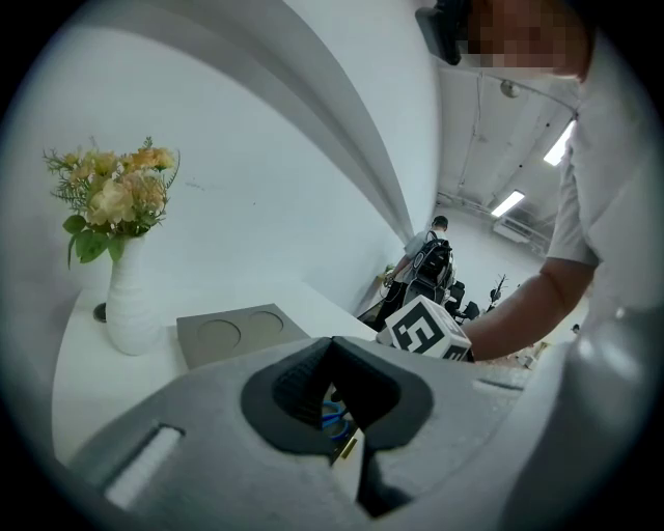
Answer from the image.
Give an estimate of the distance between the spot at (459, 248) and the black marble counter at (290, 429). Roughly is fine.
I can't answer that: there isn't a black marble counter in the photo.
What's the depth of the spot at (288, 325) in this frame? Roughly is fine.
360 millimeters
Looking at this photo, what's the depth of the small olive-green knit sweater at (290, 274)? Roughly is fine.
No small olive-green knit sweater in view, so I can't say.
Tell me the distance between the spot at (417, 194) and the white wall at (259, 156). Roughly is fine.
1559 millimeters
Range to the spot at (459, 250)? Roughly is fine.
3417 millimeters
